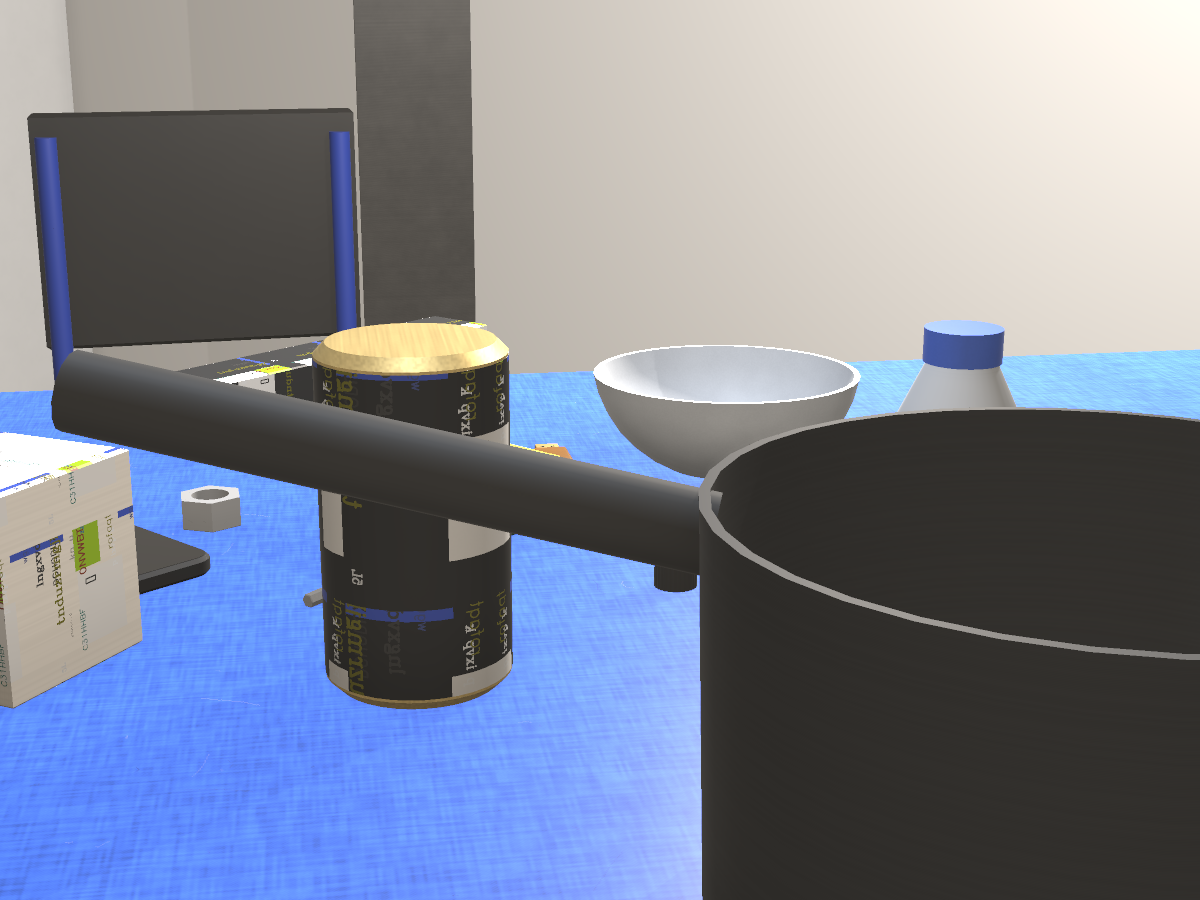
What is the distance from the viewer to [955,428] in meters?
0.512

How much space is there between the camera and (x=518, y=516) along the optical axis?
0.429m

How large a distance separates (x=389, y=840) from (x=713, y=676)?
134 mm

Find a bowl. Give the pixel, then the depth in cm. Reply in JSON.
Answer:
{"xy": [718, 378], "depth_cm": 92.5}

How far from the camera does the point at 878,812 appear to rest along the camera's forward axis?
36.0 cm

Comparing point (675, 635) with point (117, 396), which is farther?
point (675, 635)

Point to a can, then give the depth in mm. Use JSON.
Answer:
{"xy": [409, 567], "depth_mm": 563}

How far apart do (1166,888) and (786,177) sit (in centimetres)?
306.6

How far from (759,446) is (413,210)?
3143 mm

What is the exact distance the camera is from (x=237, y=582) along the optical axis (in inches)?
27.65

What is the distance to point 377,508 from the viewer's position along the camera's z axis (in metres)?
0.558

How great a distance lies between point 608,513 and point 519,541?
1.089 feet

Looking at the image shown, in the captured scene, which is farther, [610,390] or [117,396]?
[610,390]

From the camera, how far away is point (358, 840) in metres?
0.492

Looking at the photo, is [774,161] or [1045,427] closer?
[1045,427]

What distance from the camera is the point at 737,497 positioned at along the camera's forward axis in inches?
18.21

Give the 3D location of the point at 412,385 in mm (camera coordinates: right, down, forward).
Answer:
(-60, -21, 547)

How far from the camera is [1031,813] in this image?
13.41 inches

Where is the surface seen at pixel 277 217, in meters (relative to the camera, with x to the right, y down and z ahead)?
(-0.438, -0.315, 2.320)
